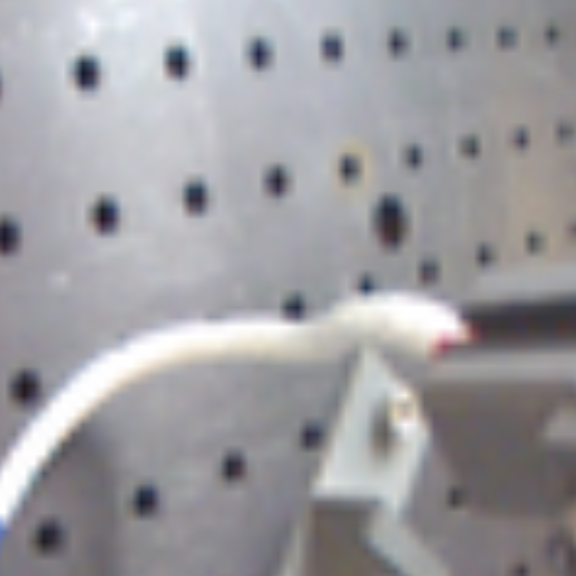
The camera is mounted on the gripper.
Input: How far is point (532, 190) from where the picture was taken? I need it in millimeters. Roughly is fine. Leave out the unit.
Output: 320
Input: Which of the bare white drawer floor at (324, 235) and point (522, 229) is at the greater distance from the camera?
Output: Can't see any bare white drawer floor
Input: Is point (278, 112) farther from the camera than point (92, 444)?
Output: Yes
